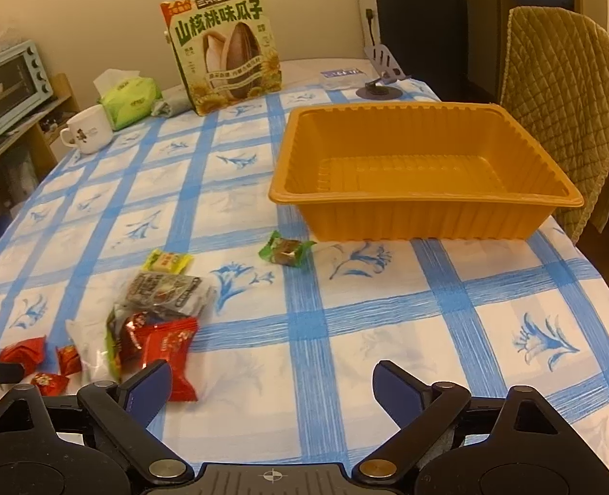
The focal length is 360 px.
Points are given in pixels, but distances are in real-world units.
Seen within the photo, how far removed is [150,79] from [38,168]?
0.771 m

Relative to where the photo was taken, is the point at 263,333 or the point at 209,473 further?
the point at 263,333

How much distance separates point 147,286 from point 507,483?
0.295 metres

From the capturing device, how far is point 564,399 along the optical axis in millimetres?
188

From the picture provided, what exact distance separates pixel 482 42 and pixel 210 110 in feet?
8.763

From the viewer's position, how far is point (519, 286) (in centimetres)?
26.6

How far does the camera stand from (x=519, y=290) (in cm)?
26.4

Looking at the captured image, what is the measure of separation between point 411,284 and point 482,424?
211mm

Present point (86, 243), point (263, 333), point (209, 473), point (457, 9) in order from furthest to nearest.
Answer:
1. point (457, 9)
2. point (86, 243)
3. point (263, 333)
4. point (209, 473)

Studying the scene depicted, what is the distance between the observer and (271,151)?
484 mm

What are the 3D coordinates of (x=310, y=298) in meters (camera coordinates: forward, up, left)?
(0.284, -0.041, -0.005)

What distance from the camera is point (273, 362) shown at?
0.801 ft

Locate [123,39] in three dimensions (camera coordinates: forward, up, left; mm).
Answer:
(1112, 844, 682)

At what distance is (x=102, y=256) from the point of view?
36.2cm

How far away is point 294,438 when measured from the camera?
200 mm

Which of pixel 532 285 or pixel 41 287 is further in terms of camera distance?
pixel 41 287

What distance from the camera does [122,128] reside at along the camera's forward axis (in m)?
0.703

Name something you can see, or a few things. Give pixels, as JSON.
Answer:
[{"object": "orange tray", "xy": [427, 187]}]
